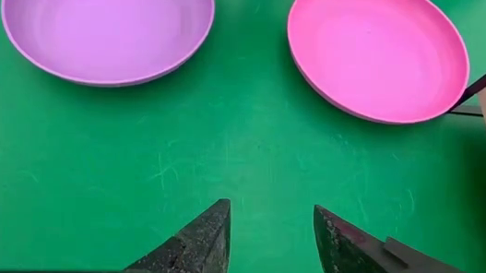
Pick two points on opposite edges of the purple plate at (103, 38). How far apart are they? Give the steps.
Actual size: about 16.6 cm
Opposite edges: (9, 38), (204, 38)
Apparent size = 204 - 9 = 195 px
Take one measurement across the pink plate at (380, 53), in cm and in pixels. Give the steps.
Actual size: about 18.3 cm
Opposite edges: (293, 57), (468, 57)
Apparent size = 468 - 293 = 175 px
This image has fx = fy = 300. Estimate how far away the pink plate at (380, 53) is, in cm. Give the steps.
Distance from the camera = focal length * actual size / apparent size = 300 * 18.3 / 175 = 31.4 cm
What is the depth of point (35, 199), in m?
0.234
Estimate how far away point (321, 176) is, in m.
0.268
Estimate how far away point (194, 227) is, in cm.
8.1
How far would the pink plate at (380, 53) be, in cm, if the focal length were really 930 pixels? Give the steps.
Distance from the camera = focal length * actual size / apparent size = 930 * 18.3 / 175 = 97.3 cm
